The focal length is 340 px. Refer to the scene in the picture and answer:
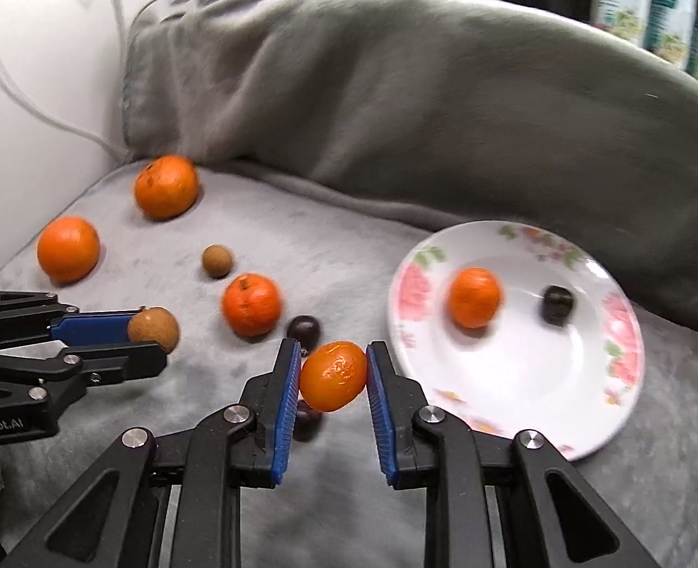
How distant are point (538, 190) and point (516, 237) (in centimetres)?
4.1

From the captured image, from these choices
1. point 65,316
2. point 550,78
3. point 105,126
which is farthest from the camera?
point 105,126

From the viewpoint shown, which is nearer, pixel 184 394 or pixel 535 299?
pixel 184 394

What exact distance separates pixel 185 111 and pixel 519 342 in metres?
0.41

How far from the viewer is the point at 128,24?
0.944 ft

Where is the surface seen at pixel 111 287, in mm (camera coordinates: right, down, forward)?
(-210, 6, 243)

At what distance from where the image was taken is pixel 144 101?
0.32 metres

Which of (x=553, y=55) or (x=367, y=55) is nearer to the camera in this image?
(x=553, y=55)

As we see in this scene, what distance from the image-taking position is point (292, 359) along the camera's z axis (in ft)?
0.35

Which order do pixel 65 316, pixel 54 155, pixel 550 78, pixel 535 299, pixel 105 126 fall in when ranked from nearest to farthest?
pixel 65 316 → pixel 550 78 → pixel 535 299 → pixel 54 155 → pixel 105 126

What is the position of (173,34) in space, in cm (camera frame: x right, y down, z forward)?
(-19.6, -28.2, 26.3)

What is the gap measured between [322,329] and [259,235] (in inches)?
4.45

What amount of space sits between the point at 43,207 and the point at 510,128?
1.783ft

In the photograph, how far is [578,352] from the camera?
0.19 m

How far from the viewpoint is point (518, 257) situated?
0.760ft

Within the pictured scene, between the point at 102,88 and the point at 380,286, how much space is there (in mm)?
468

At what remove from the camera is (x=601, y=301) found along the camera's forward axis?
193mm

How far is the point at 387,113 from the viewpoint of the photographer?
0.755ft

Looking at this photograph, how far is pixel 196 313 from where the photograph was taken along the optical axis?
8.92 inches

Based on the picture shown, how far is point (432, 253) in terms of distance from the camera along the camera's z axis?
22.5 centimetres

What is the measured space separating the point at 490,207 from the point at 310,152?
0.578ft

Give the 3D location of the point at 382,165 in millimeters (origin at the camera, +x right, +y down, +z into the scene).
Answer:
(29, -99, 270)

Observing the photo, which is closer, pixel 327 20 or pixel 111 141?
pixel 327 20
